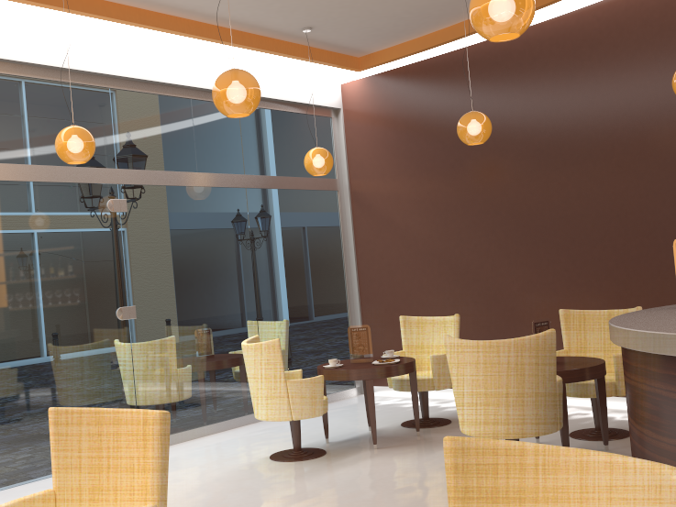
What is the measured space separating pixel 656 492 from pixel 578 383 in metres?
4.82

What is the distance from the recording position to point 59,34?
7037mm

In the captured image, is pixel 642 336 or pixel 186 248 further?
pixel 186 248

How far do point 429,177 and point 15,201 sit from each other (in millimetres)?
4517

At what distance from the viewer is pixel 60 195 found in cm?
701

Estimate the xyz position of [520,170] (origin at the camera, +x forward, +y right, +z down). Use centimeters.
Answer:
(843, 187, -85)

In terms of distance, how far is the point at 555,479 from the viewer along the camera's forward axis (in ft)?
6.94

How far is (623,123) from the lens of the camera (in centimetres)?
758

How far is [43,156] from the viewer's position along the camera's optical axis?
272 inches

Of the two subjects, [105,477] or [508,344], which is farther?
[508,344]

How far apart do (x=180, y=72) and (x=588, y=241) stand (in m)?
4.32

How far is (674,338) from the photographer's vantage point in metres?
3.58

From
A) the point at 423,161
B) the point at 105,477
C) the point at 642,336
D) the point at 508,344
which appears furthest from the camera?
the point at 423,161

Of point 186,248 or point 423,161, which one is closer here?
point 186,248

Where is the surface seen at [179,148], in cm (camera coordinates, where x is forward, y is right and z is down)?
(808, -159, -104)

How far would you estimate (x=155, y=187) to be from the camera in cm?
781

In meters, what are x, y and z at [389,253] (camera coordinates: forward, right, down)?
(9.61, 0.60, 0.00)

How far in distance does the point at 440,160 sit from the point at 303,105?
5.77 ft

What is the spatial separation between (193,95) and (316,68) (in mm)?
1768

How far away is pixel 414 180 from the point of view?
9.35m

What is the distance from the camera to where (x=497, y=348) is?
5.15m

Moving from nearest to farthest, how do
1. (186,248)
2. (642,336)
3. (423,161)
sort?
(642,336) < (186,248) < (423,161)

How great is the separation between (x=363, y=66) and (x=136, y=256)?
369 cm
